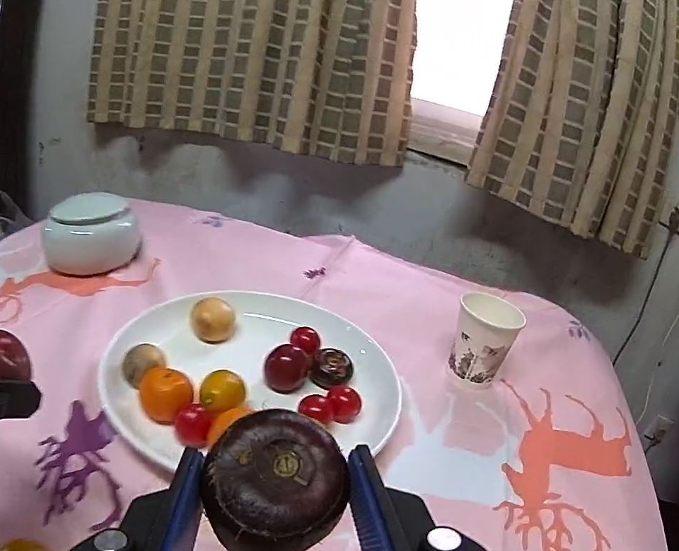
- Along the viewing direction, how far away is the dark mangosteen located at (275, 484) in m? Format: JSON
- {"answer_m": 0.096}
- Along the viewing direction, how far away is the point at (616, 549) in m? Format: JSON
- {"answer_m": 0.245}
- Along the viewing direction, how far away is the point at (475, 426) in m? Format: JSON
- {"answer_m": 0.371}
